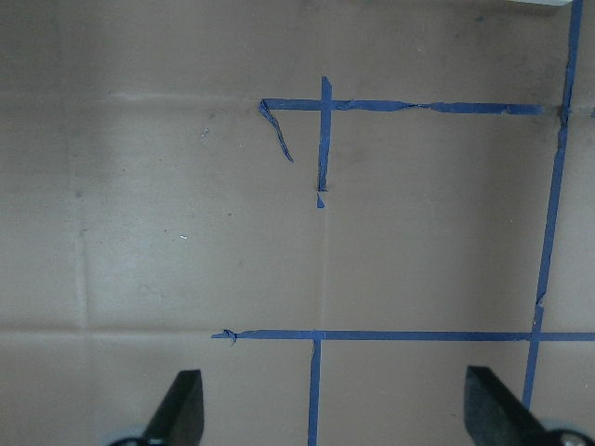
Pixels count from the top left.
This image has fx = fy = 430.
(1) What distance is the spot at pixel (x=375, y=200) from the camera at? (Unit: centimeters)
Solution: Roughly 44.1 cm
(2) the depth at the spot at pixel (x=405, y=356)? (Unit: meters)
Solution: Roughly 0.476 m
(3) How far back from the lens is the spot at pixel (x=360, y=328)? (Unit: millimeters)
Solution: Roughly 468 mm
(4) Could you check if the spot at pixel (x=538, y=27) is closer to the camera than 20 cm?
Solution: No
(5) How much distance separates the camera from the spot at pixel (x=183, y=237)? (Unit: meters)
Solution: Roughly 0.443 m
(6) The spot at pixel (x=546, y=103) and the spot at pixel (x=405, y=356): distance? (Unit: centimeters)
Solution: Roughly 29.9 cm
